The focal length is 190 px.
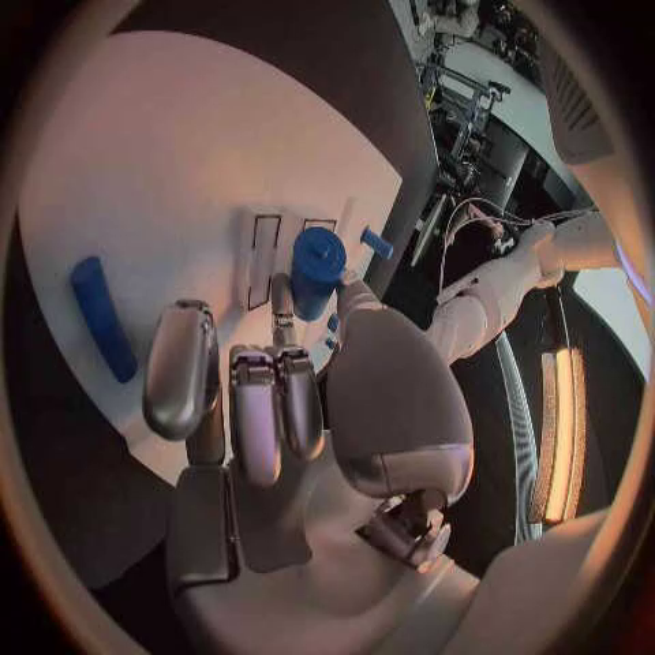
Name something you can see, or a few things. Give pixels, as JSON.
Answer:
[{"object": "loose blue rod", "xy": [104, 318]}, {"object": "blue cylinder", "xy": [315, 270]}]

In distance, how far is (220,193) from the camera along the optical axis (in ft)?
0.25

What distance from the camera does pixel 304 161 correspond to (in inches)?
4.12

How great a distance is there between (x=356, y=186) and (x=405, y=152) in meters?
0.14

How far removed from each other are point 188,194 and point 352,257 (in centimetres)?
20.9

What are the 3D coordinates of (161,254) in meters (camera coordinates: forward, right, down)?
(0.065, -0.077, -0.028)

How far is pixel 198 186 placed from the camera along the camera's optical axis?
6.5cm

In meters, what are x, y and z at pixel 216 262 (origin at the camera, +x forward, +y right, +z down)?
(0.094, -0.062, -0.030)

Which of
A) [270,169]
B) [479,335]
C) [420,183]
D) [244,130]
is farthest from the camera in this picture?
[420,183]

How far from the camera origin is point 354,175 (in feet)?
0.50

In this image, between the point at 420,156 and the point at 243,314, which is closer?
the point at 243,314

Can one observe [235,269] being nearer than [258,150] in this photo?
No

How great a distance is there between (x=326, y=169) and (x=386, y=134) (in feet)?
0.34

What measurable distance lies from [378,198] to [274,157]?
6.99 inches

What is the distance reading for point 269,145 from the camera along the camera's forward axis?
8.0cm

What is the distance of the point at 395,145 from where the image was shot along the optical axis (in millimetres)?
178

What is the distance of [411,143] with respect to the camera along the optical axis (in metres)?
0.21

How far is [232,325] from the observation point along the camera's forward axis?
0.13m
